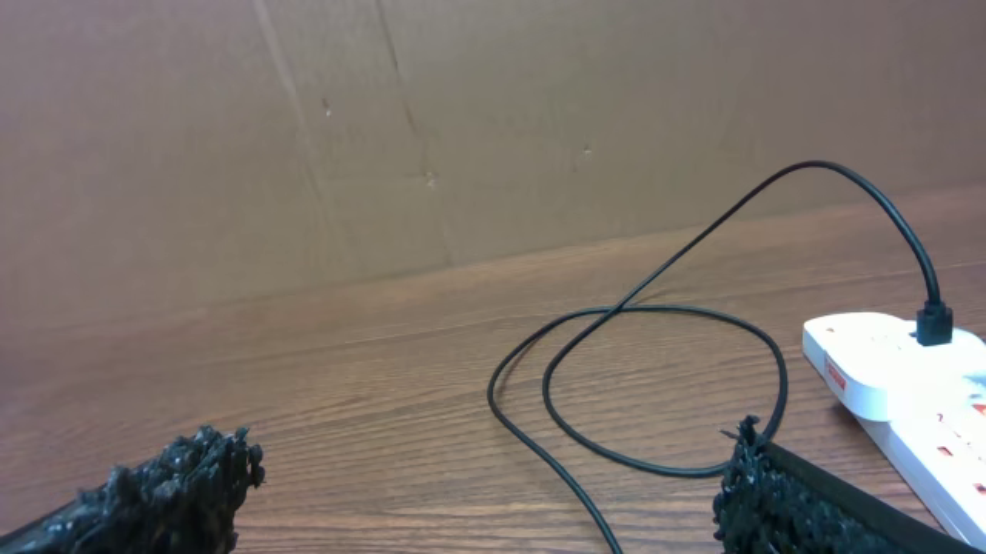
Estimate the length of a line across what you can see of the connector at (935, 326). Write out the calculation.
Actual span ≈ 2.3 cm
Edges: (935, 303), (935, 345)
Span in the image = 345 − 303 = 42 px
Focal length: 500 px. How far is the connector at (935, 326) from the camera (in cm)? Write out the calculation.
Depth = focal length × actual span / span in the image = 500 × 2.3 / 42 = 27.4 cm
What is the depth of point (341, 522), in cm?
32.5
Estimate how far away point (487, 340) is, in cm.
47.7
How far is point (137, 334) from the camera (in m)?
0.707
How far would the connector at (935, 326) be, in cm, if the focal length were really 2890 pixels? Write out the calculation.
Depth = focal length × actual span / span in the image = 2890 × 2.3 / 42 = 158.3 cm
